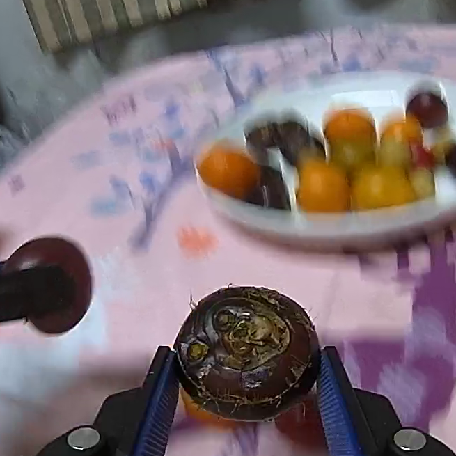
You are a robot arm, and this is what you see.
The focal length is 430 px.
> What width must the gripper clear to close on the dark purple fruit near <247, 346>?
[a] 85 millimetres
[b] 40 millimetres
b
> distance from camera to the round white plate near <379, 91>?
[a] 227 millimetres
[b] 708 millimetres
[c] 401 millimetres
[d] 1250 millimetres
c
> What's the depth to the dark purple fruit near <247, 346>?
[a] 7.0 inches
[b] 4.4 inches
b
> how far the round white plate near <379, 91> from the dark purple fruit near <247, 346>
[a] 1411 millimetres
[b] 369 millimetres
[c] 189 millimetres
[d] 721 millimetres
b
